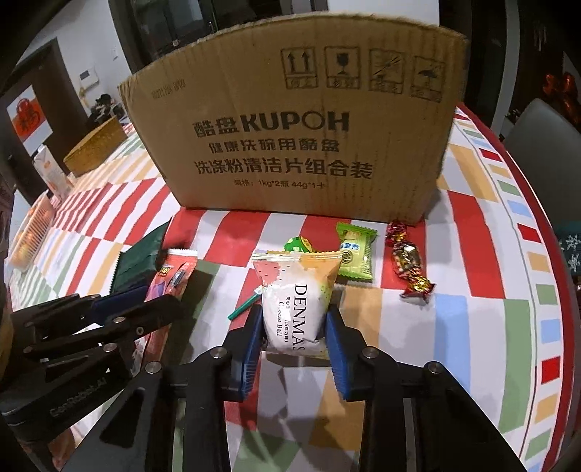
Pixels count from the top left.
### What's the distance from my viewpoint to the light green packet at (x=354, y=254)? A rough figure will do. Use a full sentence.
The distance from the camera to the light green packet at (x=354, y=254) is 15cm.

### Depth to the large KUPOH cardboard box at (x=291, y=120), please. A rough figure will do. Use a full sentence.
The range from the camera to the large KUPOH cardboard box at (x=291, y=120) is 11cm.

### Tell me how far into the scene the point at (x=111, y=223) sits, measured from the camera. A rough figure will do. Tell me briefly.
The camera depth at the point at (x=111, y=223) is 24cm.

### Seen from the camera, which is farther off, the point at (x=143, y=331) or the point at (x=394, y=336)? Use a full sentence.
As for the point at (x=143, y=331) and the point at (x=394, y=336), the farther away is the point at (x=394, y=336).

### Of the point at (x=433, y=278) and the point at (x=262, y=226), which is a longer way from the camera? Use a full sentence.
Of the point at (x=433, y=278) and the point at (x=262, y=226), the camera is farther from the point at (x=262, y=226).

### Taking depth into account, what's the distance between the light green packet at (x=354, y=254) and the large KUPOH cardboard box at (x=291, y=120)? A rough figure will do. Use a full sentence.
A string stretched from the light green packet at (x=354, y=254) to the large KUPOH cardboard box at (x=291, y=120) would measure 9cm.

